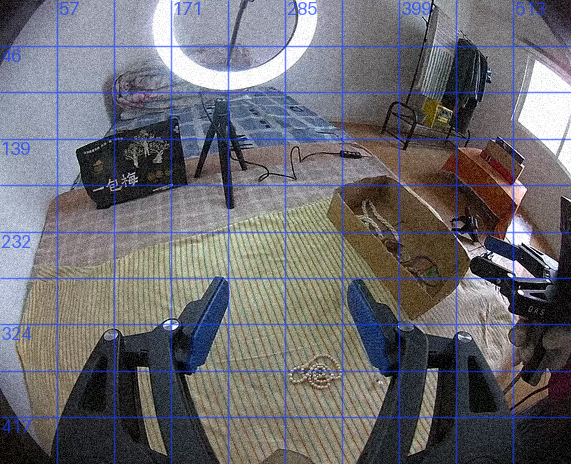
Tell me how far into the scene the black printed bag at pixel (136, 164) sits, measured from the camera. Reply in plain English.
Seen from the camera, the black printed bag at pixel (136, 164) lies at a depth of 352 millimetres.

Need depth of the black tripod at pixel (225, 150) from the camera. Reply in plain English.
The black tripod at pixel (225, 150) has a depth from the camera of 374 millimetres.

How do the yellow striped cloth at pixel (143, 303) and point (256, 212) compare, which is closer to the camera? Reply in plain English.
Depth-wise, of the yellow striped cloth at pixel (143, 303) and point (256, 212), the nearer is the yellow striped cloth at pixel (143, 303).

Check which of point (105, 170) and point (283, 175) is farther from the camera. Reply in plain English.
Comparing point (105, 170) with point (283, 175), the object at greater depth is point (283, 175).

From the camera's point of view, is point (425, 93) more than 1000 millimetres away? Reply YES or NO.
YES

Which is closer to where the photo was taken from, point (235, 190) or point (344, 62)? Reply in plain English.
In the comparison between point (235, 190) and point (344, 62), the closer to the camera is point (235, 190).

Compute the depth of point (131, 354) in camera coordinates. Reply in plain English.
The camera is separated from point (131, 354) by 57 millimetres.

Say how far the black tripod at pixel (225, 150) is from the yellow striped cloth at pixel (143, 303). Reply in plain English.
Taking depth into account, the black tripod at pixel (225, 150) and the yellow striped cloth at pixel (143, 303) are 291 millimetres apart.

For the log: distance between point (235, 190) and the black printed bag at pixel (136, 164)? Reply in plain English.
A straight line from point (235, 190) to the black printed bag at pixel (136, 164) would be 220 millimetres long.

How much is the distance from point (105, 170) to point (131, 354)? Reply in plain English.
Straight-line distance, point (105, 170) to point (131, 354): 431 millimetres.

